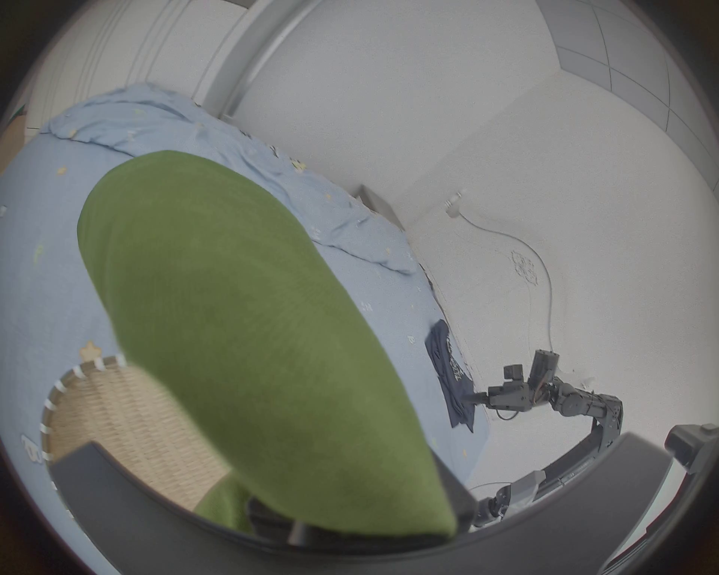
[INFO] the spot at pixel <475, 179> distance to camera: 1205mm.
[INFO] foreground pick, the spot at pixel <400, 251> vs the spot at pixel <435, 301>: The spot at pixel <400, 251>.
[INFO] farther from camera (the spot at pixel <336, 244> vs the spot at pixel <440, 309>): The spot at pixel <440, 309>.
